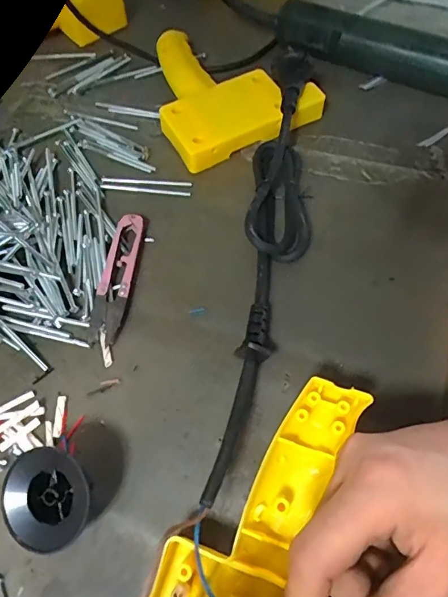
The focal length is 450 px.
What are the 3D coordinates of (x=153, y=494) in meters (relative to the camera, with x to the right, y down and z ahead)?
(-0.038, 0.106, 0.243)

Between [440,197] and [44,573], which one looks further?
[440,197]

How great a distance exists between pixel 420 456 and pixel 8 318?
254mm

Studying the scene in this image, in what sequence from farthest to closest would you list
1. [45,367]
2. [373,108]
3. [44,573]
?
[373,108]
[45,367]
[44,573]

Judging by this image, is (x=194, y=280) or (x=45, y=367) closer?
(x=45, y=367)

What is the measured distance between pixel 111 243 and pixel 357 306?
7.02 inches

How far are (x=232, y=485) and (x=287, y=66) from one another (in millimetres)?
304

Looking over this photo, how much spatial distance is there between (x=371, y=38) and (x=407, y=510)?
374 mm

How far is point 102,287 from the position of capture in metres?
0.30

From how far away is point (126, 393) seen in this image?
0.27 metres

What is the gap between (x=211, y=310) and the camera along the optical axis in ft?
0.97

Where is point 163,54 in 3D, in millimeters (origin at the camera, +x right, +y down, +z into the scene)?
(-55, -221, 406)

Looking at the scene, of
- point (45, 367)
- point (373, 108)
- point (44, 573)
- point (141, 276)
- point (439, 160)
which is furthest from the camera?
point (373, 108)

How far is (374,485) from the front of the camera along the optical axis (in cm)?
17.3

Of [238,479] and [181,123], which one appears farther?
[181,123]

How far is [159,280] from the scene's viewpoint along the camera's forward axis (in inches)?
12.33

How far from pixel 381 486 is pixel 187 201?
242 mm

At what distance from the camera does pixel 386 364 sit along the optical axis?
275mm

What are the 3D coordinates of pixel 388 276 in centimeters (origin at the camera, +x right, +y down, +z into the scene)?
(11.2, -1.5, 30.6)

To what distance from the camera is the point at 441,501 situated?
6.69 inches

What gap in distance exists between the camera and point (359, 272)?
0.31 m

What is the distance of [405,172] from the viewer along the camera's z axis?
33.9cm

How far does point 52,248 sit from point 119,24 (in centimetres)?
28.0
